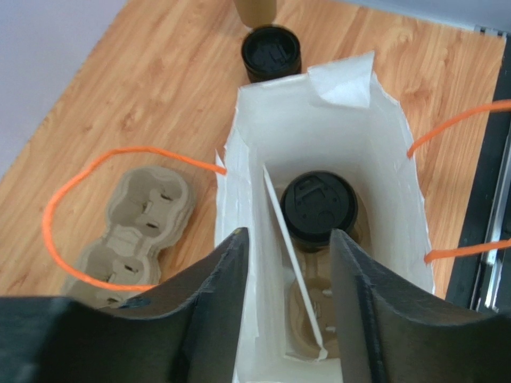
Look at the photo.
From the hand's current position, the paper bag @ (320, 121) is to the right.
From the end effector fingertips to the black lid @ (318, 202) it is 23.7 cm.
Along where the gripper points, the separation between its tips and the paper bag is 18.5 cm.
